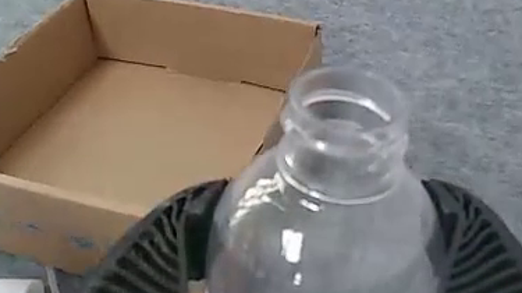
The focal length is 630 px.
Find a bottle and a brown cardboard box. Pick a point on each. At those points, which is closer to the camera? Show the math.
Bottle: at (325, 240), depth ~ 10.8 cm
Brown cardboard box: at (132, 99), depth ~ 38.6 cm
Depths: 10.8 < 38.6
Closer: bottle
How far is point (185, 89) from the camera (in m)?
0.39
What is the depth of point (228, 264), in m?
0.11
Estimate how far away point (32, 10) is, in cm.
46.8
